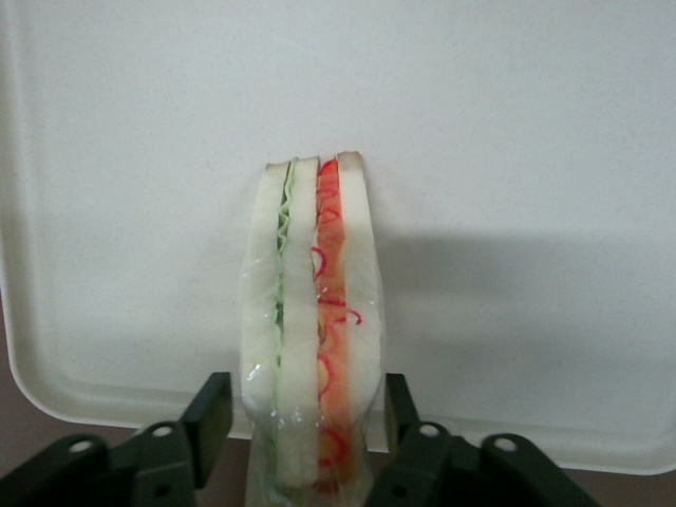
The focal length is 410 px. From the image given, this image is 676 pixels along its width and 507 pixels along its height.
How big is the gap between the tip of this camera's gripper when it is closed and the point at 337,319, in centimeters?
4.3

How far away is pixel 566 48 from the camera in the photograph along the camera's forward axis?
0.599 feet

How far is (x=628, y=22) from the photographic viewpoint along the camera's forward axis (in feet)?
0.589

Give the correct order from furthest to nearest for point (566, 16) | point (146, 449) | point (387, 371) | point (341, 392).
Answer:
1. point (387, 371)
2. point (566, 16)
3. point (341, 392)
4. point (146, 449)

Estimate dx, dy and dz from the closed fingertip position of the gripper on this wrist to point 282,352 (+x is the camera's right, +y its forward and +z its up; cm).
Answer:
(-0.7, -3.1, 2.2)

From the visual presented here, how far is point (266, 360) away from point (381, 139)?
117mm

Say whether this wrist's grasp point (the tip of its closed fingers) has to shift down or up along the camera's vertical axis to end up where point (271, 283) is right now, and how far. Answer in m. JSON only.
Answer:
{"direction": "up", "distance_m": 0.044}

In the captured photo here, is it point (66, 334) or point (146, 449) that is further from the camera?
point (66, 334)

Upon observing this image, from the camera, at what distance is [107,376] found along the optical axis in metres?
0.230

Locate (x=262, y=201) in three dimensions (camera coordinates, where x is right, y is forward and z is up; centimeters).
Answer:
(-3.4, 17.7, 2.5)

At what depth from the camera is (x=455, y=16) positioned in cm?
18.1

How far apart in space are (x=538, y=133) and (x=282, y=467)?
0.179 meters

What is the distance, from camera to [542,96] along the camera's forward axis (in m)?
0.188

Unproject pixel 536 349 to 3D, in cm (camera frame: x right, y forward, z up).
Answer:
(10.4, 21.8, -4.8)

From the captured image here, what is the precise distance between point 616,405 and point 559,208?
11.8cm

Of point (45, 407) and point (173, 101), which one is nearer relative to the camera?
point (173, 101)

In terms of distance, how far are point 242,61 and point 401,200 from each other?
0.099 meters

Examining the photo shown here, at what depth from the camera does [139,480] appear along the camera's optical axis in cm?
8.8

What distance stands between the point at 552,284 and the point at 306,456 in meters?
0.152

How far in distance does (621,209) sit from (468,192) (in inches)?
2.98

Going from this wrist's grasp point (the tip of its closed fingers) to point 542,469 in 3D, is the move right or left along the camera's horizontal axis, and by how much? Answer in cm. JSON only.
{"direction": "right", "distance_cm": 6.0}

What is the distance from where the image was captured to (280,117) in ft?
0.637

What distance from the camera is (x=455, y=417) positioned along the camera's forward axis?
0.230 metres

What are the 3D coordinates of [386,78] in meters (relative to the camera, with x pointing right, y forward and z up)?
(0.021, 0.188, 0.083)

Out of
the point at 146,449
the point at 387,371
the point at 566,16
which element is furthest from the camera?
the point at 387,371

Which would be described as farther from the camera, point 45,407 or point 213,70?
point 45,407

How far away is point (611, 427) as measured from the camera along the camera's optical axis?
22.9cm
